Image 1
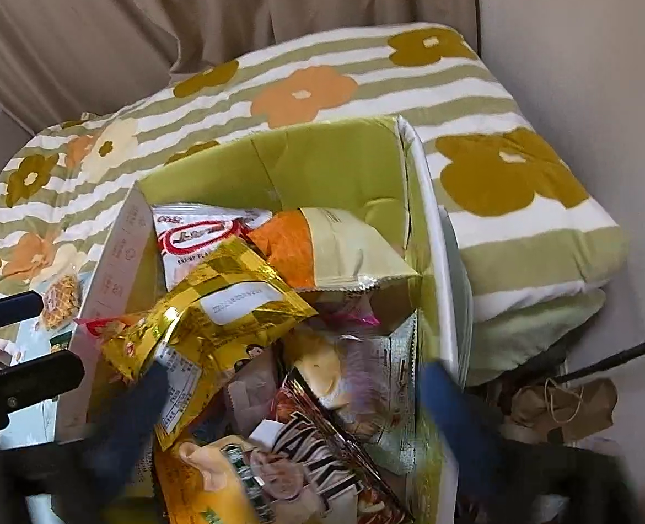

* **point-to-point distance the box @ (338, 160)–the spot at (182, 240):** 15 centimeters
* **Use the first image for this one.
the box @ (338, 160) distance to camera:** 26 centimeters
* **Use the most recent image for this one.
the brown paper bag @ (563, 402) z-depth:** 50 centimeters
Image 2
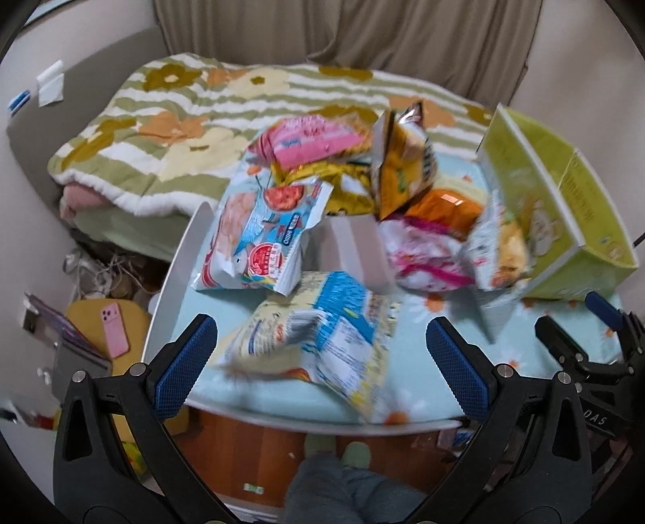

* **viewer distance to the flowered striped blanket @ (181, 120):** 73 centimeters
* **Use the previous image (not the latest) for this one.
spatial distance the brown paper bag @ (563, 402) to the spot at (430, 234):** 60 centimeters
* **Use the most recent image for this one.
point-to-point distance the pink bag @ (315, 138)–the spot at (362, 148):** 10 centimeters
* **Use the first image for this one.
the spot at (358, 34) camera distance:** 89 centimeters
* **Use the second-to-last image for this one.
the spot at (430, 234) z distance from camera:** 18 centimeters
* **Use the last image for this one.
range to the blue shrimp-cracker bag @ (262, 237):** 18 centimeters
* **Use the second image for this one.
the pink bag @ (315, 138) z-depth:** 29 centimeters
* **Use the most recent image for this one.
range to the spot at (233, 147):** 63 centimeters
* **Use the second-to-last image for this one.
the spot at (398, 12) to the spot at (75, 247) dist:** 131 centimeters
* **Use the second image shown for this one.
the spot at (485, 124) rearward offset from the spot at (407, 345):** 68 centimeters
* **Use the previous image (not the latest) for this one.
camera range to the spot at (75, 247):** 74 centimeters
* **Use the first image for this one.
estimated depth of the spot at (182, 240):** 27 centimeters
